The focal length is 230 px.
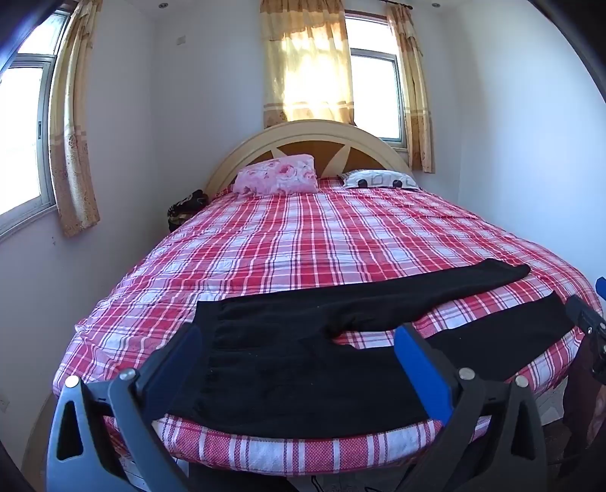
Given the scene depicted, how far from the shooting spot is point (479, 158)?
1.57m

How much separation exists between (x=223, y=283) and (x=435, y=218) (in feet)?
3.15

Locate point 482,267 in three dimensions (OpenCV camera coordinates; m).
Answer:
(0.495, 0.025, 0.465)

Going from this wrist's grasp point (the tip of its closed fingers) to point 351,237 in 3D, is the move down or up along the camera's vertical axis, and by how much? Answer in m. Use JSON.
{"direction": "up", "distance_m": 0.104}

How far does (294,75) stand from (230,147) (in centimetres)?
86.2

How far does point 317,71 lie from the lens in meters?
1.51

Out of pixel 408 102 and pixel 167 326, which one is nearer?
pixel 167 326

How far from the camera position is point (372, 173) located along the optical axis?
1593mm

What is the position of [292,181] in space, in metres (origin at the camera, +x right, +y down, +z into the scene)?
(-0.018, -0.489, 1.418)

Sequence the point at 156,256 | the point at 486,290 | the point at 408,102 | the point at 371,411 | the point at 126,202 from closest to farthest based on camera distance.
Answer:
the point at 371,411 → the point at 486,290 → the point at 156,256 → the point at 126,202 → the point at 408,102

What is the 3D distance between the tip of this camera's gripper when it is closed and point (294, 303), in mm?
320

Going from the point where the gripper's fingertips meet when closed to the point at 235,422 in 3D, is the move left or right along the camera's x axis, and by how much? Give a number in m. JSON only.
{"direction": "left", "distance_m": 0.077}

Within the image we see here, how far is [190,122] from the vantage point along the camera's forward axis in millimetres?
1676

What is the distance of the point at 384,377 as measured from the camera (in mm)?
276

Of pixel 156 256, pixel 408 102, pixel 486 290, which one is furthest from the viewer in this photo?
pixel 408 102

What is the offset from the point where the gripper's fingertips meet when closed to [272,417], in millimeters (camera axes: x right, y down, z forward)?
(-29, 168, 114)

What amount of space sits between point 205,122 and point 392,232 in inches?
72.59

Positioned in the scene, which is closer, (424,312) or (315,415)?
(315,415)

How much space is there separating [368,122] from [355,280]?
1.91 metres

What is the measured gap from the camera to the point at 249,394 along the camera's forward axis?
27.4 cm

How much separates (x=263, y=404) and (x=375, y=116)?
228.8 cm

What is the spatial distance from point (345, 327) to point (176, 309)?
0.35 m

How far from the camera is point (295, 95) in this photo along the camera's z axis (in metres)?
1.63

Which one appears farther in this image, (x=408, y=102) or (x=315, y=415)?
(x=408, y=102)

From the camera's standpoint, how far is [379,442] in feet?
0.67

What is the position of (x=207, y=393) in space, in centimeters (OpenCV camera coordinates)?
(-12.5, 19.2, 27.2)

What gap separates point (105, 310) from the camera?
452 millimetres
